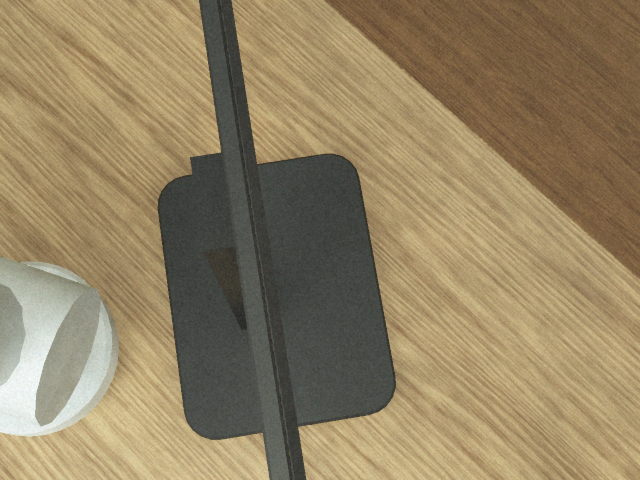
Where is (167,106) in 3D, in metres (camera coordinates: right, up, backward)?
(-0.131, 0.115, -0.882)

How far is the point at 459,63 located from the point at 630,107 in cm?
27.5

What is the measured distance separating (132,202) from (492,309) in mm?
312

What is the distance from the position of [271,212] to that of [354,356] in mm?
137

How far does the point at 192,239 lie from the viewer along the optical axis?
33.15 inches

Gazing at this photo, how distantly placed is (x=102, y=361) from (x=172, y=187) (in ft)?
0.515

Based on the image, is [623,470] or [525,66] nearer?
[623,470]

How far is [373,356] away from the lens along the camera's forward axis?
818 mm

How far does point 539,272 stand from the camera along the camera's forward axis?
0.844 metres

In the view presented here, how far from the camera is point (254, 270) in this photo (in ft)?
1.229

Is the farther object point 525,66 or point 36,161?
point 525,66

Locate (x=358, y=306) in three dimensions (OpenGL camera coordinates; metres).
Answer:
(0.031, -0.054, -0.828)

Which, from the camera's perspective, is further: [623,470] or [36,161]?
[36,161]

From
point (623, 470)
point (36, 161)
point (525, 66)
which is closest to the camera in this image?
point (623, 470)

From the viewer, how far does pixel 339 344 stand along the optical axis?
820mm

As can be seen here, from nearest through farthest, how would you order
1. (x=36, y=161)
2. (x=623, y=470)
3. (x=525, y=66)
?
1. (x=623, y=470)
2. (x=36, y=161)
3. (x=525, y=66)

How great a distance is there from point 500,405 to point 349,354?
127mm

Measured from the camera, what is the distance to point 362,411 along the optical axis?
80.7 cm

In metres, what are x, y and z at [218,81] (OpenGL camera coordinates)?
(-0.039, 0.061, -0.393)

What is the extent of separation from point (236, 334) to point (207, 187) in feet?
0.896

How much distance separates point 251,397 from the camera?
810 millimetres

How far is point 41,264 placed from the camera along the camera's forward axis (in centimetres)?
81.3

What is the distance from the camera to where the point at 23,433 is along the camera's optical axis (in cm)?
78.3
